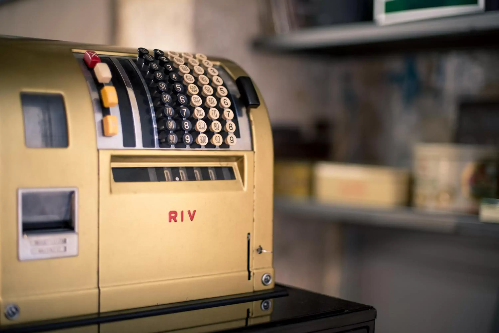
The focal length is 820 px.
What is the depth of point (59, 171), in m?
0.98
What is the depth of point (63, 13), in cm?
142.4
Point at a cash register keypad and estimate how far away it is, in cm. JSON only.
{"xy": [166, 98], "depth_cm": 106.6}
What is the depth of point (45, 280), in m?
0.98
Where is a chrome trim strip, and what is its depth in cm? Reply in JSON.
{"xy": [132, 103], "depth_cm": 104.6}
